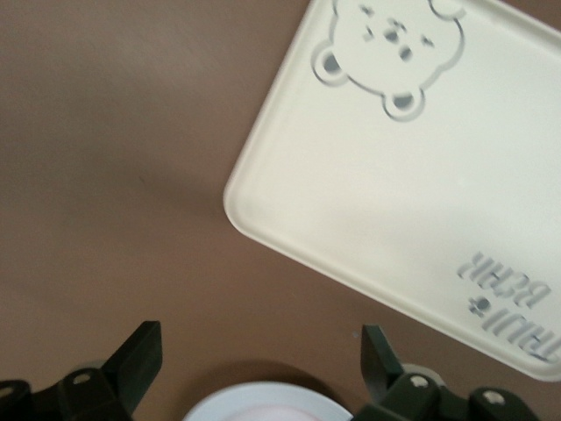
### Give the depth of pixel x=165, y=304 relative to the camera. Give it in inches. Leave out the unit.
14.1

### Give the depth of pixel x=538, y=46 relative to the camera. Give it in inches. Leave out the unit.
10.8

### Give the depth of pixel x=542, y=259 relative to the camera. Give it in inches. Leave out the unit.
12.3

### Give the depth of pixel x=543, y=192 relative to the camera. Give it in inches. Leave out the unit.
11.8

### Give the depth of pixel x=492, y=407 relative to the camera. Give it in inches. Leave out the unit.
3.6

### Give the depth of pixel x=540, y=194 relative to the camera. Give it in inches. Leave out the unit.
11.8

